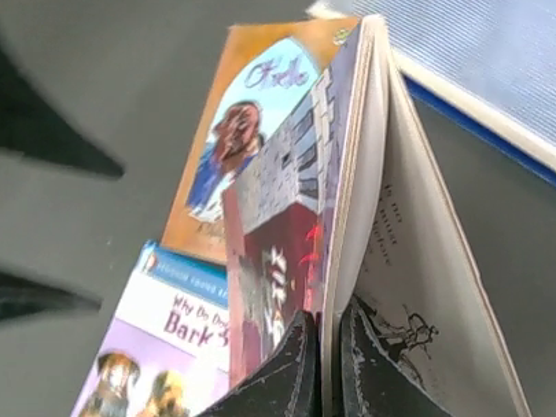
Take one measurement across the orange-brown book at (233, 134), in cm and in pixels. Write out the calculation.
Real size ≈ 20.6 cm
Opposite edges: (170, 249), (295, 22)
Size in the image = √((295 − 170)² + (249 − 22)²) = 259 px
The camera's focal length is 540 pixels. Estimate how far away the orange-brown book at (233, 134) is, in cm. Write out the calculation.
Distance = focal length × real size / size in the image = 540 × 20.6 / 259 = 42.9 cm
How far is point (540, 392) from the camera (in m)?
0.325
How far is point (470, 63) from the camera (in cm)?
37.6
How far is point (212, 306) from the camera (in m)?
0.402
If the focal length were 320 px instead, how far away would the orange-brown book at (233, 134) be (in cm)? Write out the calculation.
Distance = focal length × real size / size in the image = 320 × 20.6 / 259 = 25.5 cm
